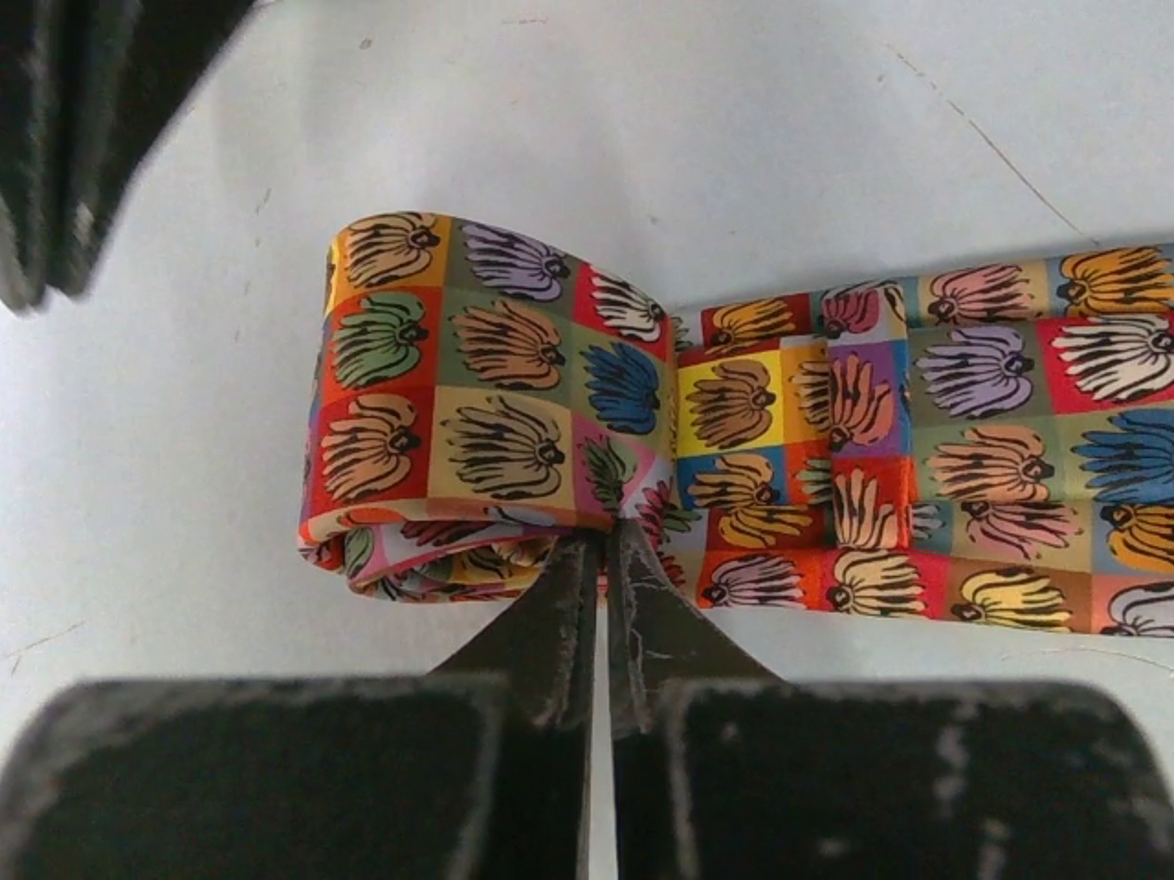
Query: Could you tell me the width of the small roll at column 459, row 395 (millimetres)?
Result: 64 millimetres
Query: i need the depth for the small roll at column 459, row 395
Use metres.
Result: 0.127 metres
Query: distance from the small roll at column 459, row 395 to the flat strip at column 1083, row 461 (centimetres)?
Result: 10.2 centimetres
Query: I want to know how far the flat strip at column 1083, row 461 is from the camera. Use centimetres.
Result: 12.7 centimetres
